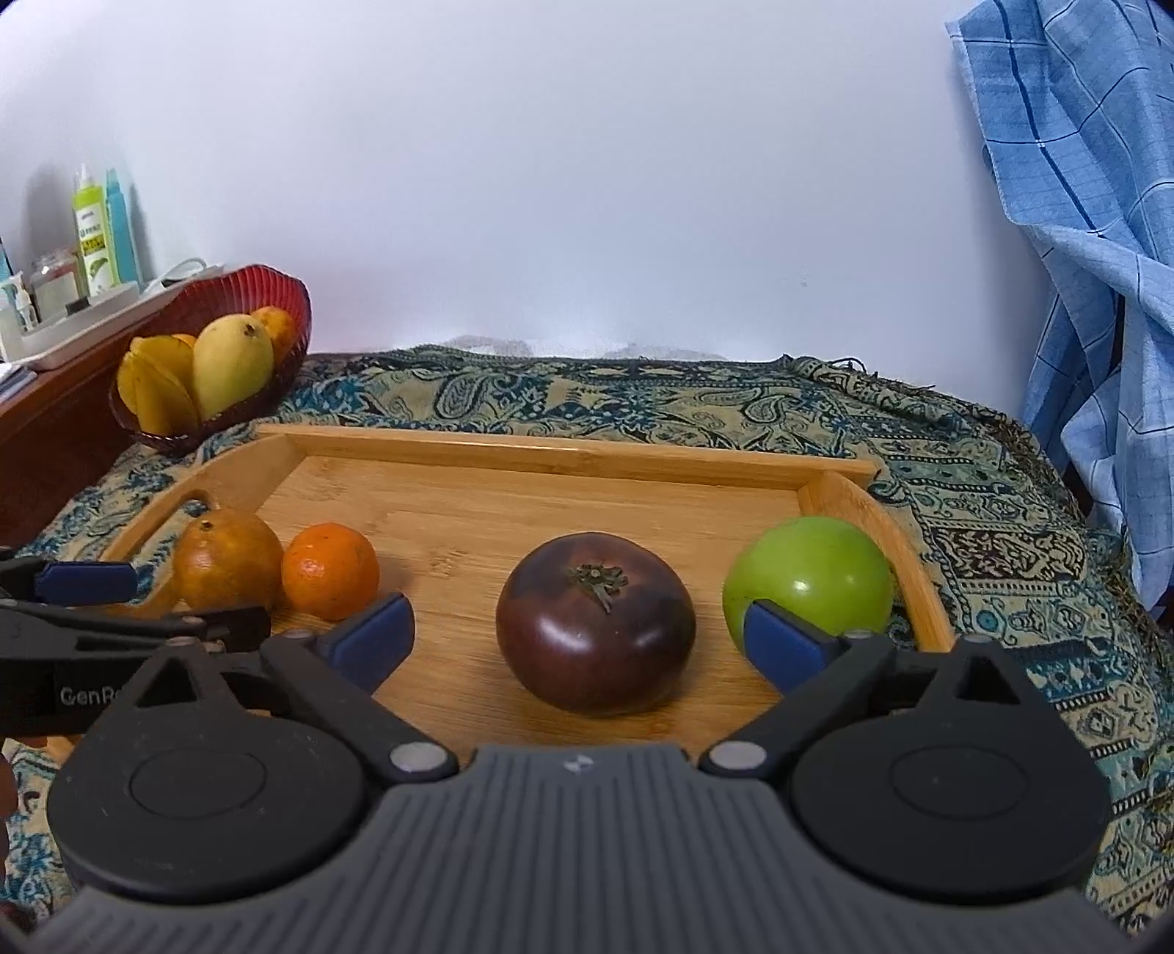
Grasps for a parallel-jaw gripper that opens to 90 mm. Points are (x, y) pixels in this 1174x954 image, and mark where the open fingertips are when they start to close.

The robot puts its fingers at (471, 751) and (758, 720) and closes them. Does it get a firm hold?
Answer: No

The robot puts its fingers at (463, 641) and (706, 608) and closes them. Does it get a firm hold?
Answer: Yes

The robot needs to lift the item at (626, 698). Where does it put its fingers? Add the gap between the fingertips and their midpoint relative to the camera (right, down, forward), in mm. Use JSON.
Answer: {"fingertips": [[470, 637], [721, 646]], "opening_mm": 86, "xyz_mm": [5, 60, 179]}

